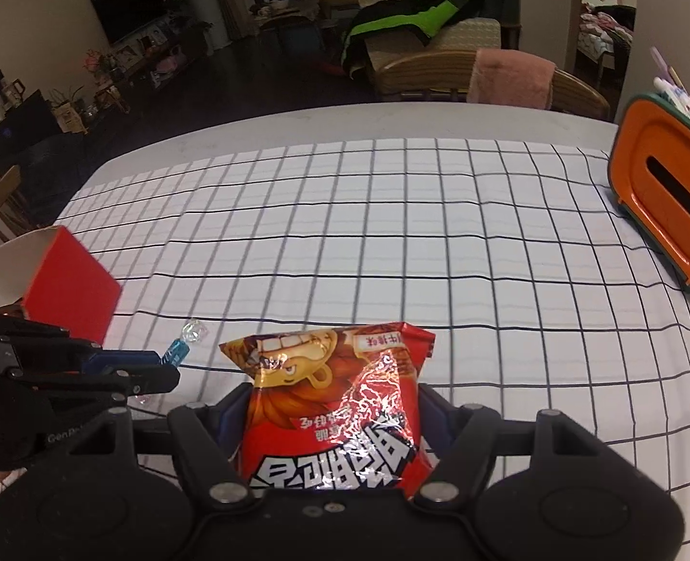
Q: From the camera's point of view, is the red open box at (x=72, y=287) or the red snack bag at (x=338, y=402) farther away? Answer in a sentence.
A: The red open box is the farther one.
Q: Estimate the camera's range to the spot at pixel (x=270, y=71). Tell me briefly.
A: Maybe 257.4 cm.
Q: Distance from the spot at pixel (x=171, y=255) to the red snack bag at (x=338, y=402)? Tell me briefly.
A: Looks like 31.3 cm.
Q: How much deeper does the spot at pixel (x=280, y=76) sit in the image than the spot at pixel (x=468, y=401)? Tell me briefly.
A: Roughly 222.4 cm.
Q: Which has the larger distance to the camera, the spot at pixel (x=359, y=356) or the spot at pixel (x=352, y=91)? Answer in a sentence.
A: The spot at pixel (x=352, y=91) is further.
Q: Find the distance between the spot at pixel (x=171, y=255) and the camera. Answer in a sentence.
A: The depth is 35.6 cm.
Q: Tell me the distance between the spot at pixel (x=270, y=71) and the red open box at (x=72, y=287). Tell me briefly.
A: Approximately 291.9 cm.
